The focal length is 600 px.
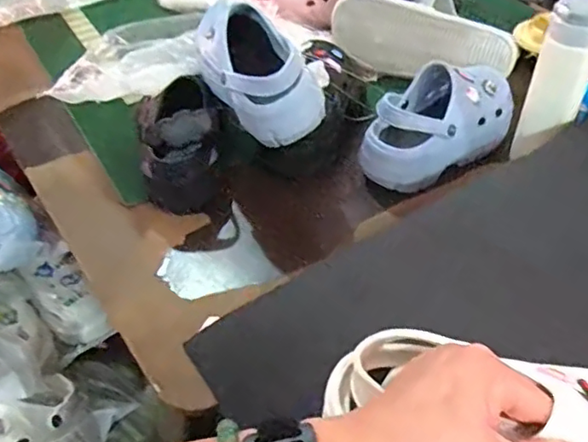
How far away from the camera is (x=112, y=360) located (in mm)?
882

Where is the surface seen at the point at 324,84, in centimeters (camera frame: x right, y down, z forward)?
(4.0, -18.0, 78.3)

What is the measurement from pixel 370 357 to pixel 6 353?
527 mm

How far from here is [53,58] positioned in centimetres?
112.1

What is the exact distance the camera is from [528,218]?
56.3 cm

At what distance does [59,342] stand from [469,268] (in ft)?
1.931

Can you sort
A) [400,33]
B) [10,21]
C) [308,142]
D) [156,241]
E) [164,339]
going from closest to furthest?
[164,339] < [156,241] < [308,142] < [400,33] < [10,21]

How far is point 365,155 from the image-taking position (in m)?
0.772

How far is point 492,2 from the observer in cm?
118.8

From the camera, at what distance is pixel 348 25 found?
3.129 feet

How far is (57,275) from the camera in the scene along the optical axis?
0.897 metres

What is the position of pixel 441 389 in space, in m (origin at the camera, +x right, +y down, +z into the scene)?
(0.074, 0.085, 0.299)

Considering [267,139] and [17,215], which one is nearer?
[267,139]

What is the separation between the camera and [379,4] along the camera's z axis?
935mm

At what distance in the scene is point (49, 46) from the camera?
110.3cm

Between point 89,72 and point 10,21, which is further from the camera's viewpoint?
point 10,21

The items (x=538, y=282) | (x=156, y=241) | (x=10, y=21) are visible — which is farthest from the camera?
(x=10, y=21)

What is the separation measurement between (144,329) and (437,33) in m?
0.635

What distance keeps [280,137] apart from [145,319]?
25.3 cm

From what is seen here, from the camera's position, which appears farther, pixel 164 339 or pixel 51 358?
pixel 51 358

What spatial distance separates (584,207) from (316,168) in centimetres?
33.0

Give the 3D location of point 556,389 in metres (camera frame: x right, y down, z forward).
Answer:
(0.149, 0.096, 0.338)
